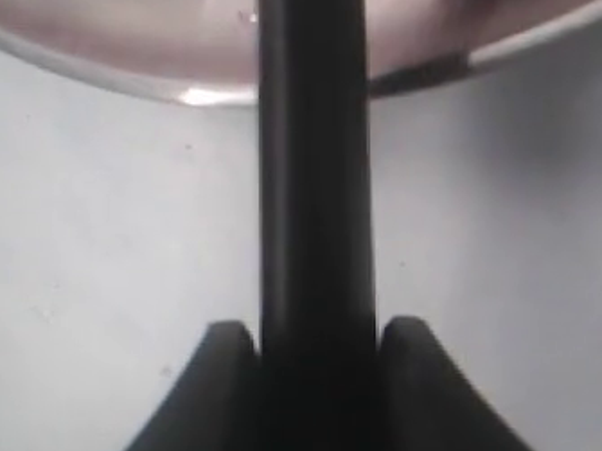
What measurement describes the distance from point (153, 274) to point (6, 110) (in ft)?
0.15

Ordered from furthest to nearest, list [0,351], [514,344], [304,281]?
[0,351], [514,344], [304,281]

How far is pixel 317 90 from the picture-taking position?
0.11 m

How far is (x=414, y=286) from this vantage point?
0.16m

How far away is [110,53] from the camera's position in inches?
6.25

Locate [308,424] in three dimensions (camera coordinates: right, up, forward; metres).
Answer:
(0.001, -0.025, 0.111)

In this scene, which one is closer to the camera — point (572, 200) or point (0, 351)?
point (572, 200)

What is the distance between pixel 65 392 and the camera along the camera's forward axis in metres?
0.20

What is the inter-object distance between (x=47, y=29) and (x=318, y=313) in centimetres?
8.4

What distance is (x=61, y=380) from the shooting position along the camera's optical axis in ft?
0.67

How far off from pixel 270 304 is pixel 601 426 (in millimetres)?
70

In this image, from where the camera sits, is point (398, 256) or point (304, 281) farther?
point (398, 256)

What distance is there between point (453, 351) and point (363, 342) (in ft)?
0.17

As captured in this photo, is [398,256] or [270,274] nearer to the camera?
[270,274]

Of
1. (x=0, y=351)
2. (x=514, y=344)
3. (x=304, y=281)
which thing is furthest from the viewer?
(x=0, y=351)

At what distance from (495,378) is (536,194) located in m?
0.04

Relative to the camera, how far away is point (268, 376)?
0.11 m

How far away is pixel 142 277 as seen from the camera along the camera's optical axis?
18.1 centimetres

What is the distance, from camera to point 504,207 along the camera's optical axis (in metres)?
0.15

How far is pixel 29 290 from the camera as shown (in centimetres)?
19.9

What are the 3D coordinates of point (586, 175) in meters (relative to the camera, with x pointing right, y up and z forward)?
(0.044, 0.008, 0.138)

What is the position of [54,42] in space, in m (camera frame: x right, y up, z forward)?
(-0.045, 0.034, 0.162)

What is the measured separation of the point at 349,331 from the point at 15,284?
113 millimetres
